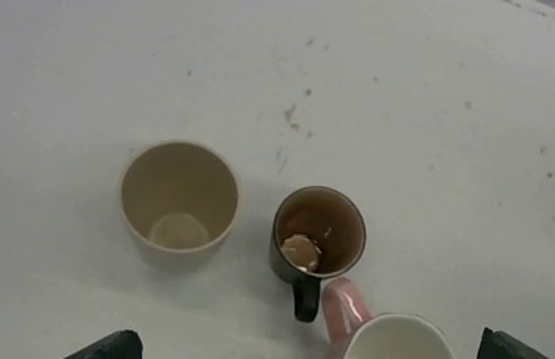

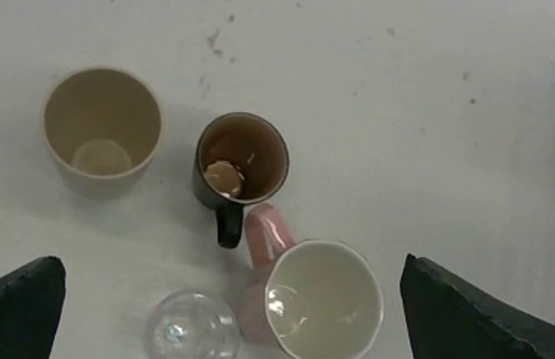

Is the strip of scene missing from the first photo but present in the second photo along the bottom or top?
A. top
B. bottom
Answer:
B.
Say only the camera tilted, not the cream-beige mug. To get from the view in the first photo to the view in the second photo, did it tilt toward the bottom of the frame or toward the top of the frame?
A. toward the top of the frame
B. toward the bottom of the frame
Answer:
B.
